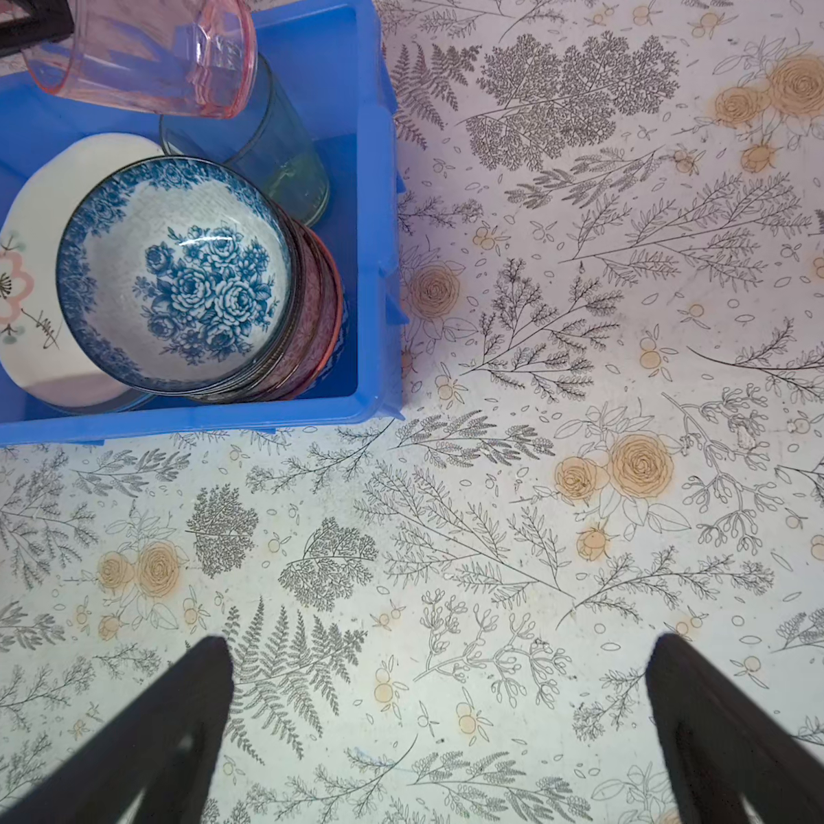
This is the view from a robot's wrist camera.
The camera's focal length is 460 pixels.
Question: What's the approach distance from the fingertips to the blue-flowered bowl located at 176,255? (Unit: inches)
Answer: about 8.8 inches

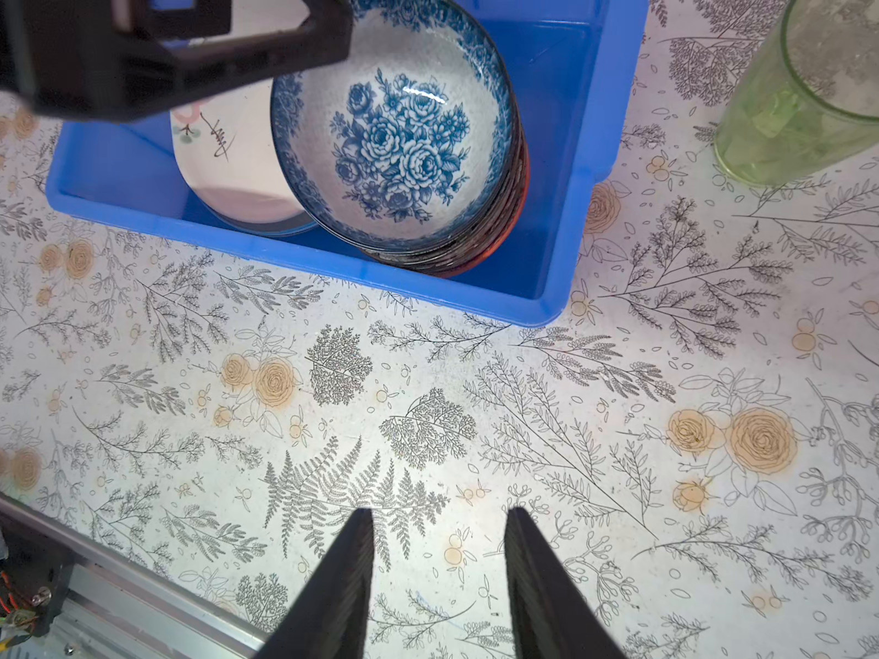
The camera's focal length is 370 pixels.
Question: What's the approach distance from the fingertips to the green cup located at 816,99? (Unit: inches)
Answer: about 5.3 inches

